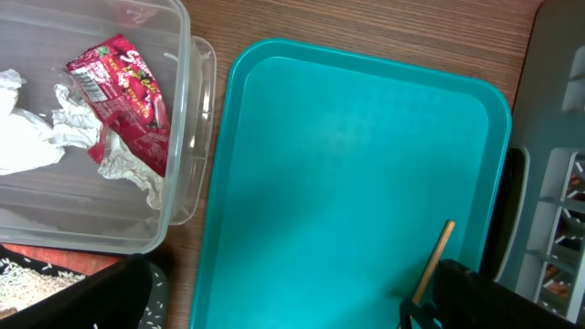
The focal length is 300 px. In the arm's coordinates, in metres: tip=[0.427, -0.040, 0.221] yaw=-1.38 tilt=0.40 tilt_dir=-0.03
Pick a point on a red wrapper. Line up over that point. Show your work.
Red wrapper: at (111, 72)
Going straight down, the gripper lands at: (272, 183)
Offset right in the picture ~ -0.150 m
Offset up in the picture ~ 0.106 m
Picture right, in the arm's axes = (cos(yaw), sin(yaw)) = (cos(-1.38), sin(-1.38)) = (0.190, -0.982)
Picture up, in the arm's axes = (-sin(yaw), cos(yaw)) = (0.982, 0.190)
Move = offset right * picture right + offset up * picture up = -0.150 * (0.190, -0.982) + 0.106 * (0.982, 0.190) = (0.076, 0.167) m
Target = tip + move = (0.427, -0.040) + (0.076, 0.167) = (0.503, 0.127) m
Distance to move = sqrt(0.076**2 + 0.167**2) = 0.183 m
Lined up before moving (within 0.02 m)? 0.183 >= 0.02, so no
